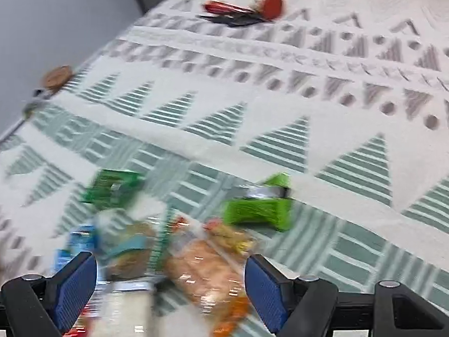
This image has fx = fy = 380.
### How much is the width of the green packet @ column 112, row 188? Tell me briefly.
4.6 cm, roughly.

